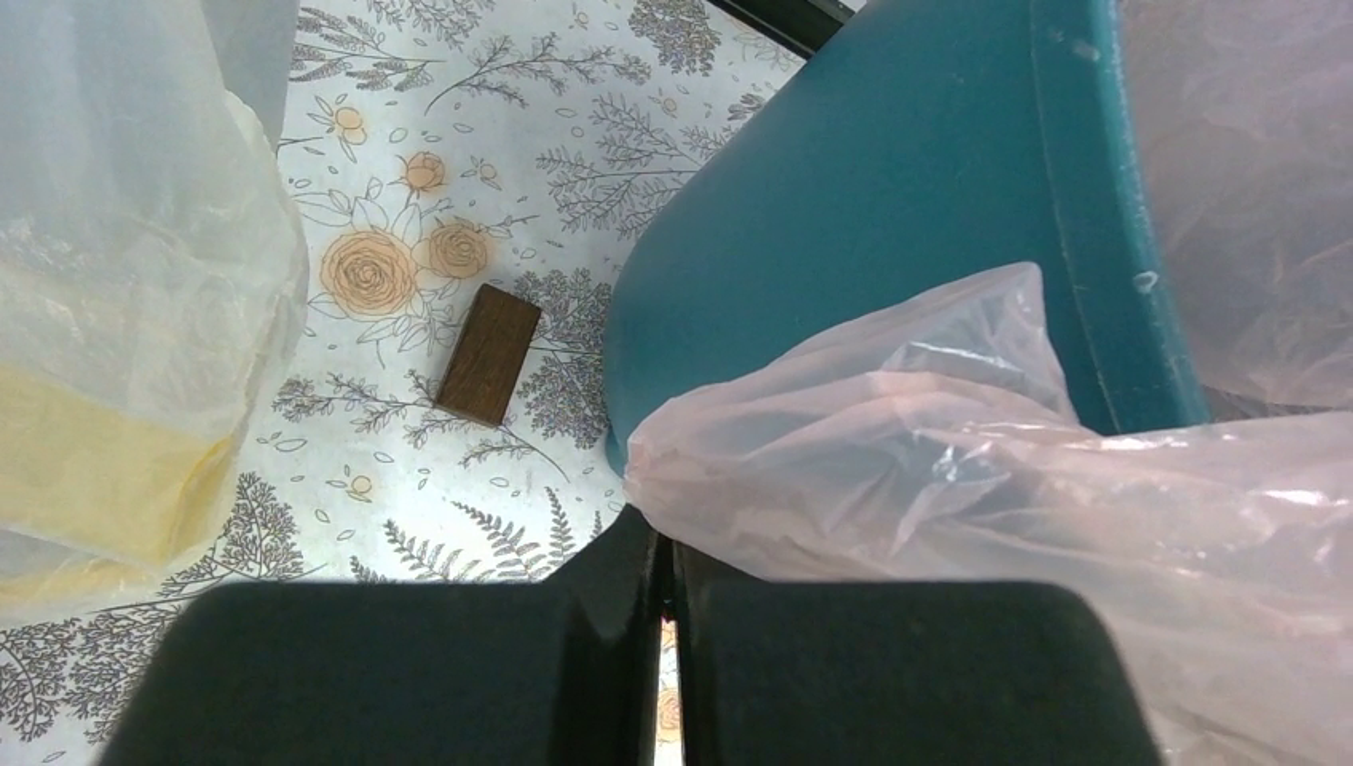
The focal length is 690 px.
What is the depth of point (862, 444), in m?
0.102
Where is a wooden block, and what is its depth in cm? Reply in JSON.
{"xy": [495, 334], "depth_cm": 31.1}
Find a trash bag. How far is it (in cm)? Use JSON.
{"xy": [886, 461], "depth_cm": 10.1}
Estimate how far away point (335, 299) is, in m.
0.295
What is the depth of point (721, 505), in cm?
10.8
